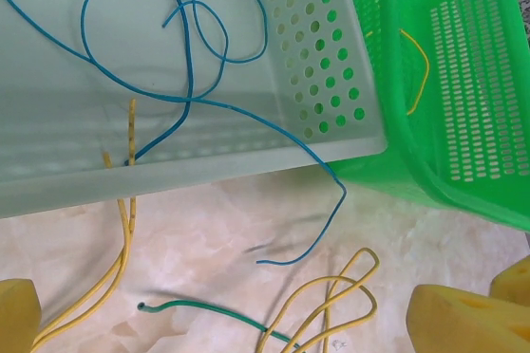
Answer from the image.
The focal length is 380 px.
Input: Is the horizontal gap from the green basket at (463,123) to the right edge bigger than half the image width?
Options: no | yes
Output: no
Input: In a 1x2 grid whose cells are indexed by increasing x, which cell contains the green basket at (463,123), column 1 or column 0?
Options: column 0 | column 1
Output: column 1
